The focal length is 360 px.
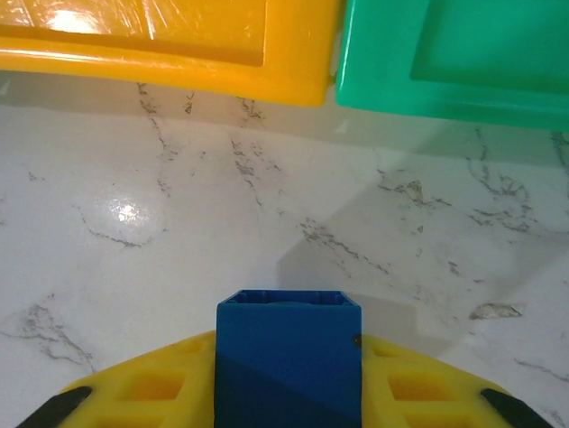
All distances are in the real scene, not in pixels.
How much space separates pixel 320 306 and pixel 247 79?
0.181ft

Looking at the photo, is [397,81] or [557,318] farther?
[557,318]

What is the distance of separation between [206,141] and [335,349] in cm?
7.8

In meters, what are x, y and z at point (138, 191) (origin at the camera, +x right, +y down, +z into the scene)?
(-0.049, -0.007, 0.119)

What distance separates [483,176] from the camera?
0.358ft

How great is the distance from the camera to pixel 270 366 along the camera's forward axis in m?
0.076

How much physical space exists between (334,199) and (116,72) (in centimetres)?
7.1

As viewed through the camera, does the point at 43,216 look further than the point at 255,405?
Yes

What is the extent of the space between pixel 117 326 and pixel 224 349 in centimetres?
5.7

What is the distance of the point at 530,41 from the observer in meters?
0.070

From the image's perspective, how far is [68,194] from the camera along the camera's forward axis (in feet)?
0.398

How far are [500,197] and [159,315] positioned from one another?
0.371ft

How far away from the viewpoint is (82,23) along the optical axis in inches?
3.36

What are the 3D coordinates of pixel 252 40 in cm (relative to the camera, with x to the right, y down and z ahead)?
(-0.7, -3.9, 8.0)

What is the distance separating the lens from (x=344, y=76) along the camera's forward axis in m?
0.079

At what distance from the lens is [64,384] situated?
115 mm

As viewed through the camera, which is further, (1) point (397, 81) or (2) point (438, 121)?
(2) point (438, 121)

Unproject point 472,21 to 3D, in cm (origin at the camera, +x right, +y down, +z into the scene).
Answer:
(3.7, -3.8, 6.9)

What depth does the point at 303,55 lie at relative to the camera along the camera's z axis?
0.257ft

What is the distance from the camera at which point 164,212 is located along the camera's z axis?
11.7 centimetres

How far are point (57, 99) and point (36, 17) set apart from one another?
0.045 m
